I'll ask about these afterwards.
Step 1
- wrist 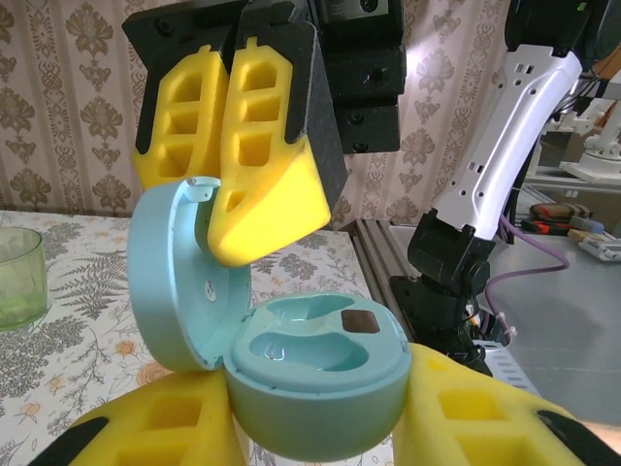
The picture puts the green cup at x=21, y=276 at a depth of 15.2 in.
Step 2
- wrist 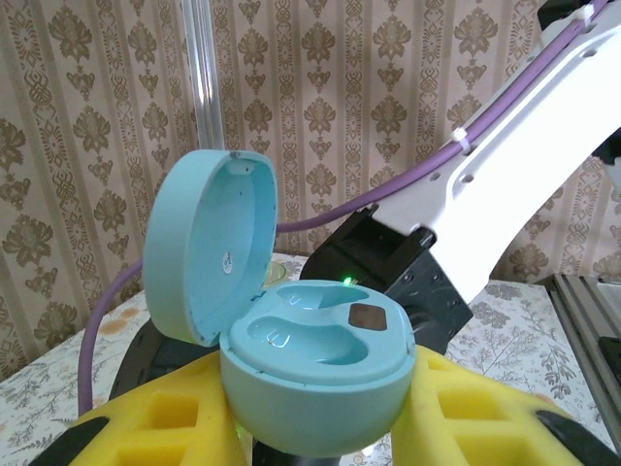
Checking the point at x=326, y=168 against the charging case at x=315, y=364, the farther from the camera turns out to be the point at x=326, y=168.
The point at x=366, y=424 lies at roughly 2.5 in from the camera.
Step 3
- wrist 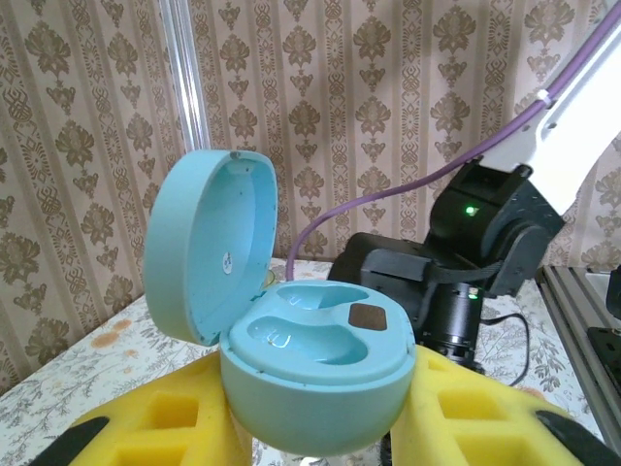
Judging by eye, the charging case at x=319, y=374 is 2.6 in from the camera.
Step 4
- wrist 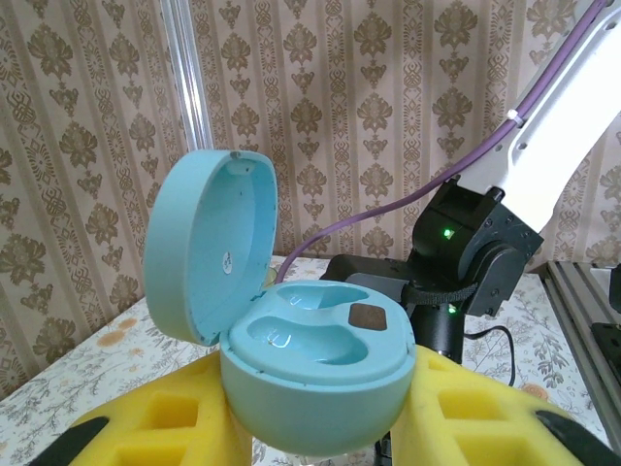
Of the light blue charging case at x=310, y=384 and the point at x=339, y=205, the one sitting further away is the point at x=339, y=205.
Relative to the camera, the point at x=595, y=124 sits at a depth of 10.5 in.
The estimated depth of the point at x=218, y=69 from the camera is 31.4 in.
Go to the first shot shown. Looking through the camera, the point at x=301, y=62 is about 4.1 in away.
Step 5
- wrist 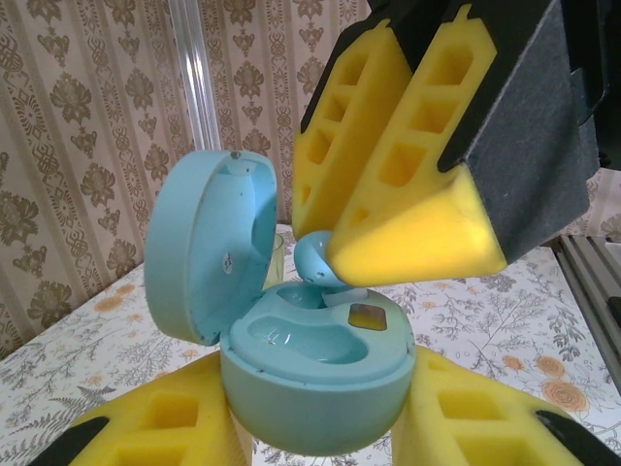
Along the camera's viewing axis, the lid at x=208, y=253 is 3.0 in out.
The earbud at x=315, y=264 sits 3.7 in from the camera.
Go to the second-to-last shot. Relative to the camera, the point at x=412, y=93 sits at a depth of 27.3 in.
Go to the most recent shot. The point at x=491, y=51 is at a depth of 2.8 in.
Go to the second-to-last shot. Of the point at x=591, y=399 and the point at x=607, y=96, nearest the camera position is the point at x=607, y=96.
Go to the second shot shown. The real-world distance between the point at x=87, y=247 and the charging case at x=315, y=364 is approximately 25.8 in.
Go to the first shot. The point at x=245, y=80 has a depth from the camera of 4.3 in.
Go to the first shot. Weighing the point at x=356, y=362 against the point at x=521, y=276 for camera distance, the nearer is the point at x=356, y=362.
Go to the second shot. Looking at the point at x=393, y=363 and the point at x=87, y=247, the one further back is the point at x=87, y=247.
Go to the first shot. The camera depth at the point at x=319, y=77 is 4.4 in.
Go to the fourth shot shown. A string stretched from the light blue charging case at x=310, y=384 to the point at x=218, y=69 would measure 33.3 in.
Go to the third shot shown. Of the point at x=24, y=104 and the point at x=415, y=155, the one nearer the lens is the point at x=24, y=104.
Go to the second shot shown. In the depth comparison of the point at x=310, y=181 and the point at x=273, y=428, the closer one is the point at x=273, y=428.
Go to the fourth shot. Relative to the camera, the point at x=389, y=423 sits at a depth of 2.9 in.
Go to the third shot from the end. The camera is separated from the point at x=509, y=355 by 19.7 in.
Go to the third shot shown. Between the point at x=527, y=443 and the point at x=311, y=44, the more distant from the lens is the point at x=311, y=44.
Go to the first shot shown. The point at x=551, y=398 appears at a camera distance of 16.2 in.
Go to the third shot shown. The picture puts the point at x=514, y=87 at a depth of 25.4 in.
